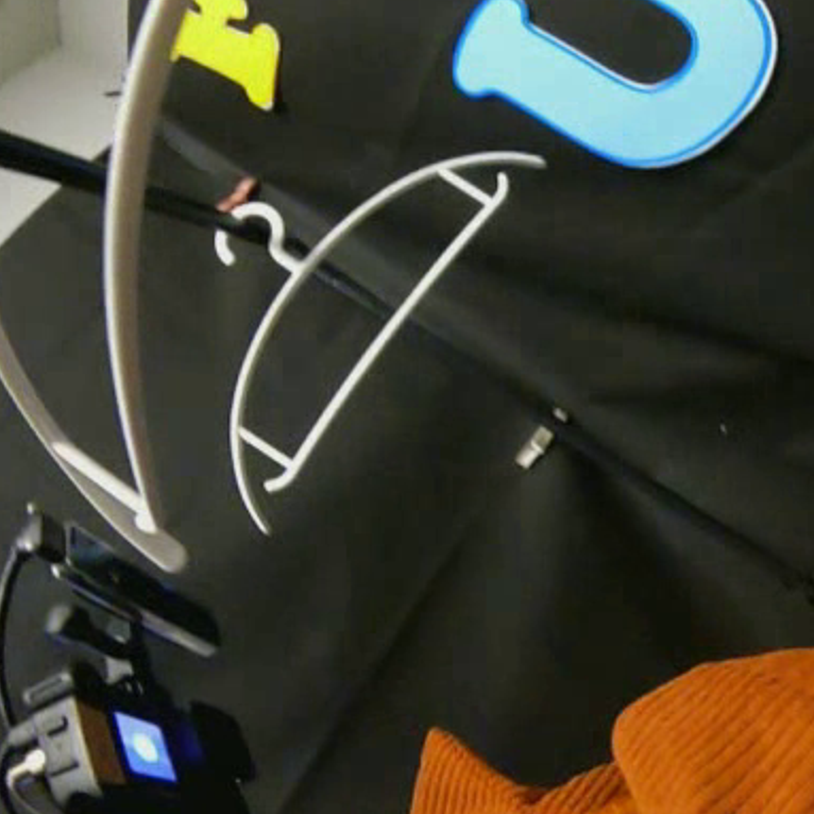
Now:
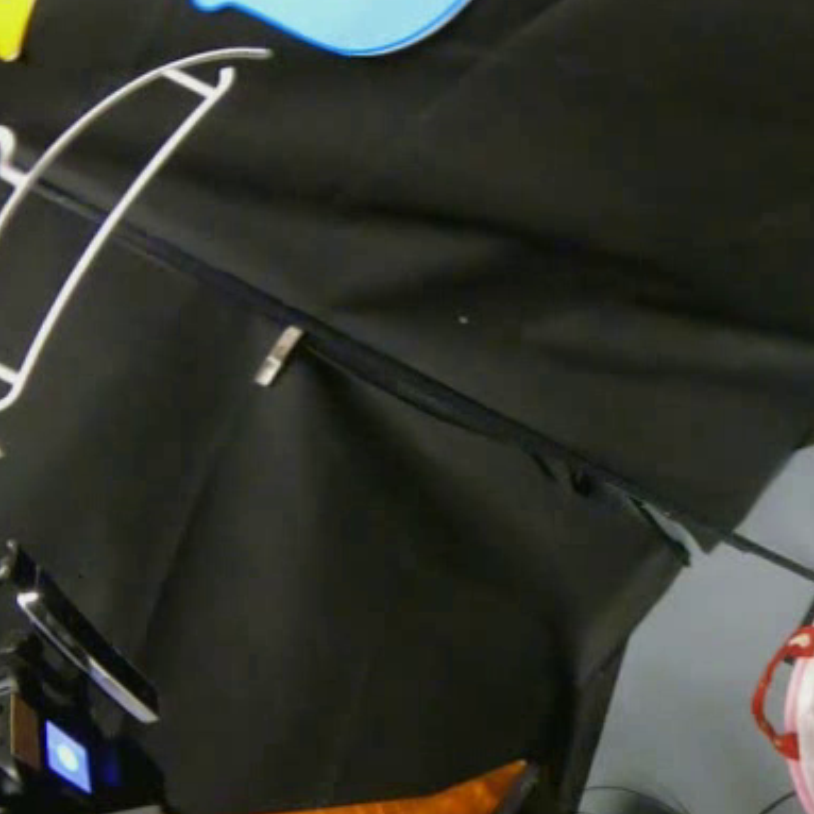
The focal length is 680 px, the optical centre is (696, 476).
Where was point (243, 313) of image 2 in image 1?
[505, 396]
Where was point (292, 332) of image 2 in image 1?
[553, 420]
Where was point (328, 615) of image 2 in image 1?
[543, 692]
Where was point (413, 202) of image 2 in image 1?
[684, 315]
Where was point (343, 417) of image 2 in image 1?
[594, 511]
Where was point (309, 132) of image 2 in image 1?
[580, 235]
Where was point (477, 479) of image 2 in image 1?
[716, 582]
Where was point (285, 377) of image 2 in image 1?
[543, 463]
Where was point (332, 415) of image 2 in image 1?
[583, 508]
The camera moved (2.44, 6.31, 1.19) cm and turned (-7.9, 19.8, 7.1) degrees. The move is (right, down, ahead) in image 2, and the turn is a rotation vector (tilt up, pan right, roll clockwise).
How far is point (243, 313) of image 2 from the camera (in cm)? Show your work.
In image 1: (505, 396)
Lens distortion: too large to triangulate
Depth: about 81.6 cm
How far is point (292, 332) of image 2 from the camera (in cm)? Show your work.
In image 1: (553, 420)
Lens distortion: too large to triangulate
Depth: about 85.4 cm
